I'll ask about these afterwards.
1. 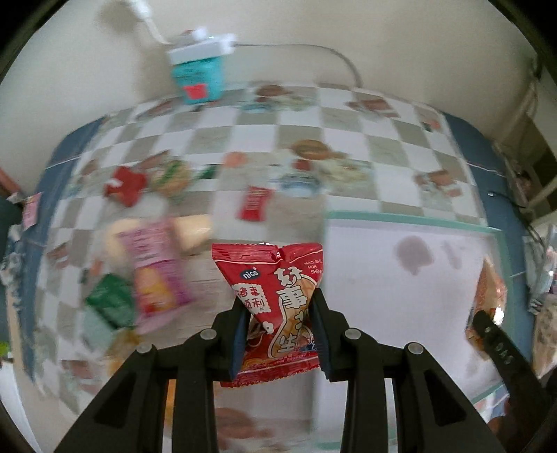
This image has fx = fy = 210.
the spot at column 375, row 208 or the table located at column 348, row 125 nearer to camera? The spot at column 375, row 208
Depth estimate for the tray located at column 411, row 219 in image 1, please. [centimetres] 19.9 centimetres
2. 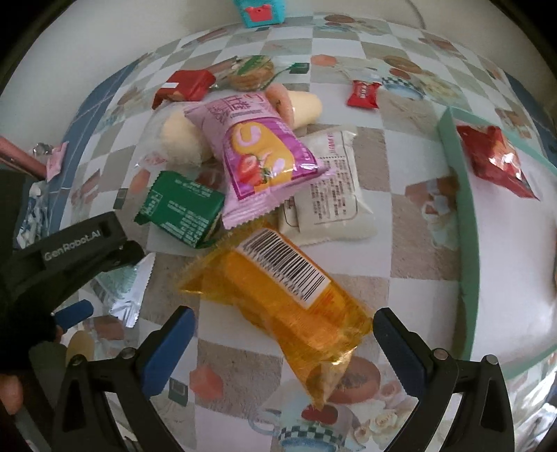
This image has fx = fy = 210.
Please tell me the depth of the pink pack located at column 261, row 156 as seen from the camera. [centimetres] 9.7 centimetres
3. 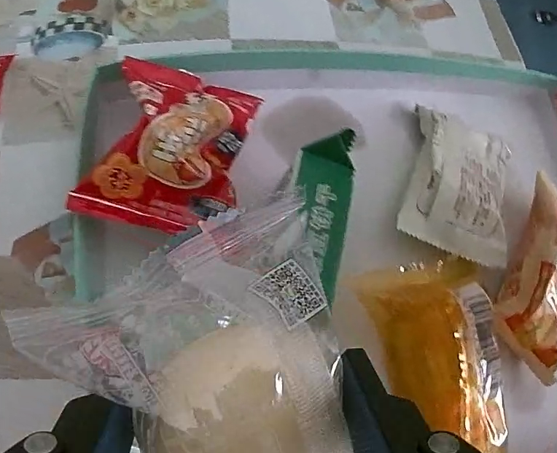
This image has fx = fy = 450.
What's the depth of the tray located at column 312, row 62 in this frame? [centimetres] 22.3 centimetres
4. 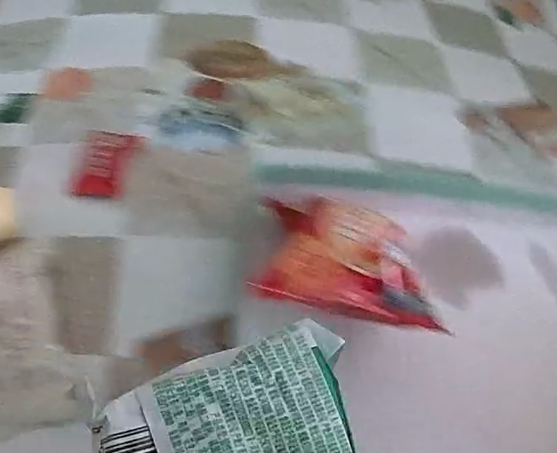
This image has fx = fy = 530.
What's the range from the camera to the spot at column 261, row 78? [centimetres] 31.7 centimetres
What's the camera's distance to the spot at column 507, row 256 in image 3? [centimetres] 22.5 centimetres
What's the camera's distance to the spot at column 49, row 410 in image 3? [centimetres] 17.3 centimetres
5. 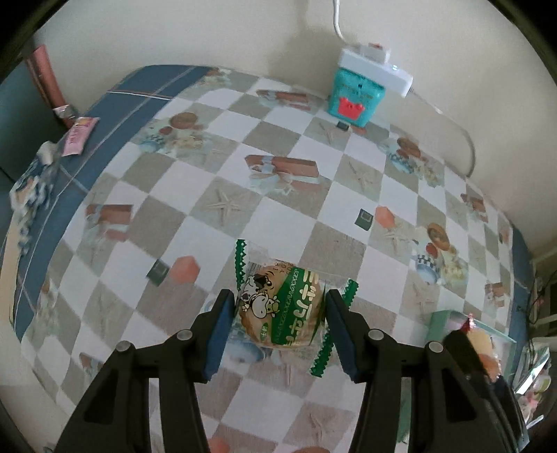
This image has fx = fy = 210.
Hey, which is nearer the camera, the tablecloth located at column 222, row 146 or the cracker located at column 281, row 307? The cracker
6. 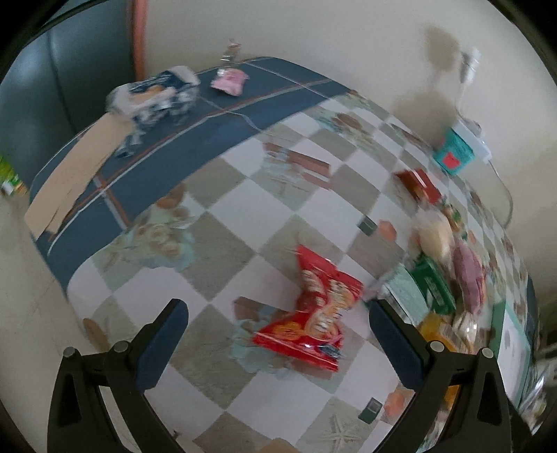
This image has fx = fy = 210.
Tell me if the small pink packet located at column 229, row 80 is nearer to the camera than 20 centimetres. Nope
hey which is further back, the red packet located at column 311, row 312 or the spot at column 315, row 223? The spot at column 315, row 223
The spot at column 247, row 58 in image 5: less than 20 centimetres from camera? Nope
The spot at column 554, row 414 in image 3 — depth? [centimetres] 21.0 centimetres
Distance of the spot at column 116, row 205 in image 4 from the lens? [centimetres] 25.8 centimetres
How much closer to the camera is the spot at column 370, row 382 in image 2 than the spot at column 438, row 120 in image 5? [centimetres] 14.7 centimetres
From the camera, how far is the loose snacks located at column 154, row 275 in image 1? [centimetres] 15.2 centimetres
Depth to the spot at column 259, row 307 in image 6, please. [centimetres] 17.0 centimetres
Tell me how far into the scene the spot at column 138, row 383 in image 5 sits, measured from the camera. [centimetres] 5.2 centimetres
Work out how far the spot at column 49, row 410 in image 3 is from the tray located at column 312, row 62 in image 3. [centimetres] 21.5 centimetres
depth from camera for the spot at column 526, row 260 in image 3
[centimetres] 20.6 centimetres
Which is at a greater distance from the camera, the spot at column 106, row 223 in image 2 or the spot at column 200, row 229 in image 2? The spot at column 200, row 229 in image 2
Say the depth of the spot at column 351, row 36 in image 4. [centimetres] 35.2 centimetres
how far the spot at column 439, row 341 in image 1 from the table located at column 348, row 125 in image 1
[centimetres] 32.0 centimetres
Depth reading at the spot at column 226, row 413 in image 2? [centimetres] 12.4 centimetres
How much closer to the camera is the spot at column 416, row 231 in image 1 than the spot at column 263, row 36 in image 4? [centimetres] 12.6 centimetres
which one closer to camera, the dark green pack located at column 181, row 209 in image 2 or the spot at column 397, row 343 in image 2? The spot at column 397, row 343 in image 2
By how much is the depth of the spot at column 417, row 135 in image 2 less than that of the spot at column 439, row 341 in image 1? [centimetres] 2.5 centimetres
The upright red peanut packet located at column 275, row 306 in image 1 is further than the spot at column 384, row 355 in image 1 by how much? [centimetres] 3.2 centimetres
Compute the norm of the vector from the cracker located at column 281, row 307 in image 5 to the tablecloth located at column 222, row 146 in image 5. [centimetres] 23.3 centimetres
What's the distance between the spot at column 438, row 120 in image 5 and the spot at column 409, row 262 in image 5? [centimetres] 28.4 centimetres
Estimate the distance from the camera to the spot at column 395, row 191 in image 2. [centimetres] 13.8 centimetres
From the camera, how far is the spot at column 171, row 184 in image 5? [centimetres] 23.4 centimetres
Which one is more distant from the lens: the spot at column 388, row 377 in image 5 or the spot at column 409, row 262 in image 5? The spot at column 409, row 262 in image 5
